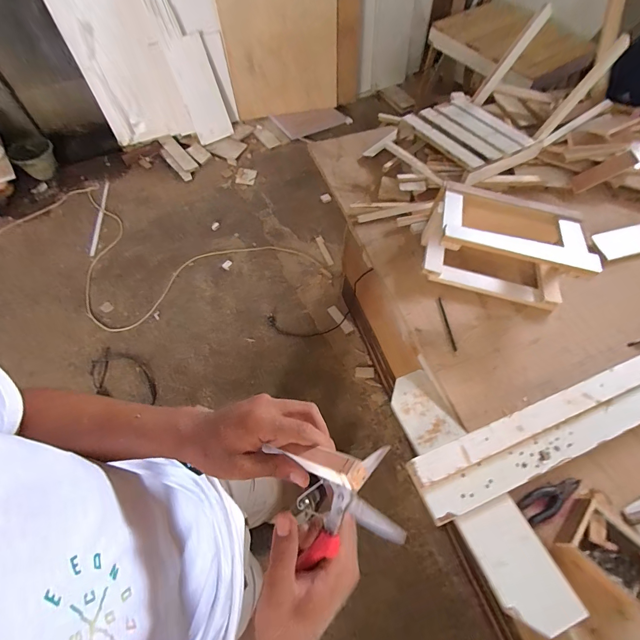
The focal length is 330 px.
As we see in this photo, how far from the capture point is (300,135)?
2329mm

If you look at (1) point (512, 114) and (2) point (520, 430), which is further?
(1) point (512, 114)

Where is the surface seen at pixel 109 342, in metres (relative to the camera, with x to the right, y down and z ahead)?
(-1.024, 0.110, 1.592)

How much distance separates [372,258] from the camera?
0.956 metres

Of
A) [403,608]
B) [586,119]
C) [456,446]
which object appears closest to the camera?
[456,446]

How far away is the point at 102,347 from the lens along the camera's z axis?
1579 millimetres

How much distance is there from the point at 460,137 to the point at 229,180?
1.609 m

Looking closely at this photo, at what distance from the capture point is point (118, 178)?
215.2 cm

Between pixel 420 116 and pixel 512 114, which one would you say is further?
pixel 512 114

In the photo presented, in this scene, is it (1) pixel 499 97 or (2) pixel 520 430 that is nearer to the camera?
(2) pixel 520 430

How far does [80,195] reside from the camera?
2.029m

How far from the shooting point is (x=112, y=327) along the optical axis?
1.639 meters

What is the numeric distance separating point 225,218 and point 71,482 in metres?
1.879

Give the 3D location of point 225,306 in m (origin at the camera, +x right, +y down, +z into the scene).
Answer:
(-0.494, -0.072, 1.710)

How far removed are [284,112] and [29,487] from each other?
2.734m

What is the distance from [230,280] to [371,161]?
1.001 meters

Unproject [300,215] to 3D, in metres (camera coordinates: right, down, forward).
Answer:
(-0.124, -0.675, 2.120)

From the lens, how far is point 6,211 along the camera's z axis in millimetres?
2037

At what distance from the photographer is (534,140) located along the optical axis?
1.015m

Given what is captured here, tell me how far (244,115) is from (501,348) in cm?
249.3

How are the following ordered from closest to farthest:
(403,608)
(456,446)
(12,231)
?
(456,446) < (403,608) < (12,231)

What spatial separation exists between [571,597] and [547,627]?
2.71 inches

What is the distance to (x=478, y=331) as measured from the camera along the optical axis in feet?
2.688
